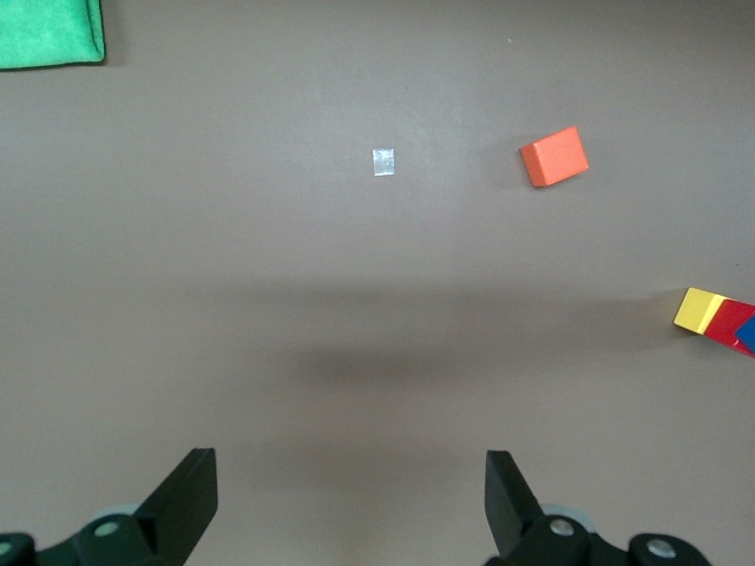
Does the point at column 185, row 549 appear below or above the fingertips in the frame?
below

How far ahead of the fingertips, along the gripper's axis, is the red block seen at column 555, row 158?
~13.6 inches

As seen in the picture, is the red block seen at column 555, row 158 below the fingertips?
no

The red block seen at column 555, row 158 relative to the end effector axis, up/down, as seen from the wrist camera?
up: 6.8 inches

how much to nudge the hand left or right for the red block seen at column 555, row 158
right: 7.8 inches

